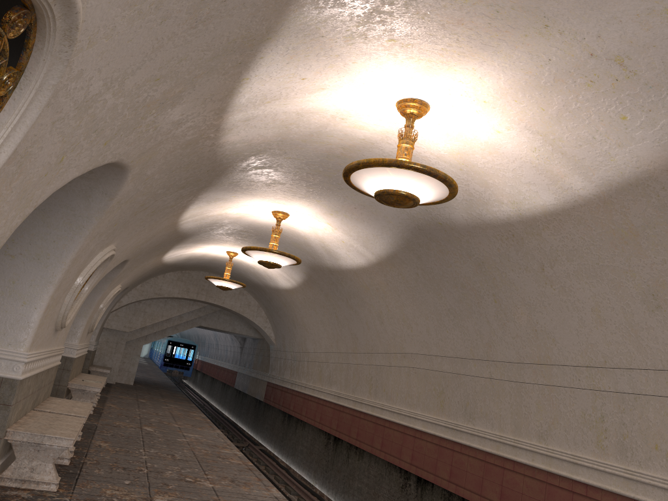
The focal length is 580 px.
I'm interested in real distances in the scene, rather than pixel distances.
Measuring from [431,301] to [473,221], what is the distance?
233 centimetres

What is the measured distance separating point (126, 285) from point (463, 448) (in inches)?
387

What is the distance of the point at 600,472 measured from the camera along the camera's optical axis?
581 cm

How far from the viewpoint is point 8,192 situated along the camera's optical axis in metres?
2.80

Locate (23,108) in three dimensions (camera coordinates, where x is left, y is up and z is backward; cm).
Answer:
(115, 52, -214)

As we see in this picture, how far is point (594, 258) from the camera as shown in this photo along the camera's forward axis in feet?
18.3

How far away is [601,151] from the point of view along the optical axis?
470cm

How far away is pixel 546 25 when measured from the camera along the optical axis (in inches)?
149

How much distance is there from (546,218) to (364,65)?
2.55 metres

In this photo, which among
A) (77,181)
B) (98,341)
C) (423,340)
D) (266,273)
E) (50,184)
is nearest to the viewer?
(50,184)

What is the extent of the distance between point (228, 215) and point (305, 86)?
5.53 meters

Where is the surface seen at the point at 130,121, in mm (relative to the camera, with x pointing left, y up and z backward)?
(1289, 817, -3670)

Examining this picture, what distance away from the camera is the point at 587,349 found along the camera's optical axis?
6.08 m

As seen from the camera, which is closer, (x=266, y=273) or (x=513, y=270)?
(x=513, y=270)

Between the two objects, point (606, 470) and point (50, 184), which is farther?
point (606, 470)

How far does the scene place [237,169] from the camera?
23.1 ft

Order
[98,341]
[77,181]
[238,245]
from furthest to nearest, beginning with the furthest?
[98,341] > [238,245] > [77,181]

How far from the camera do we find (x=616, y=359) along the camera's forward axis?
5726 mm

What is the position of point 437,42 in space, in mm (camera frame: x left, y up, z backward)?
(-741, 1488, -4144)

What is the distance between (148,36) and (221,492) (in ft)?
18.4

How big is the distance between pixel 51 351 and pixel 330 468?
292 inches

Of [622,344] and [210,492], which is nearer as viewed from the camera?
[622,344]

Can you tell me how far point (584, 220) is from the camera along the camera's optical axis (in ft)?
17.8
